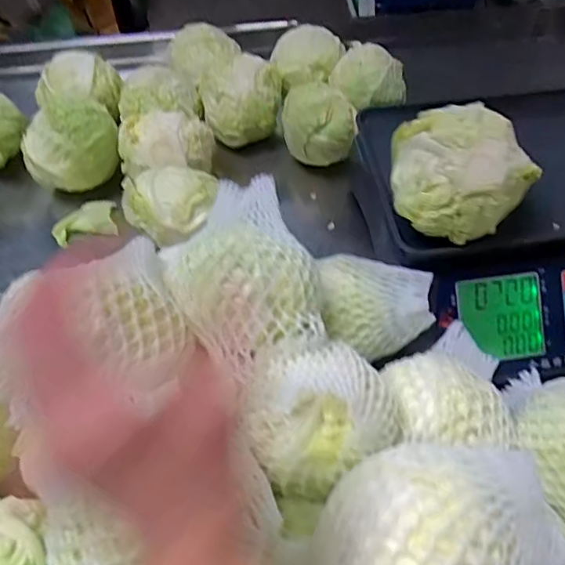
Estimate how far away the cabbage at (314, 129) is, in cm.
70.5
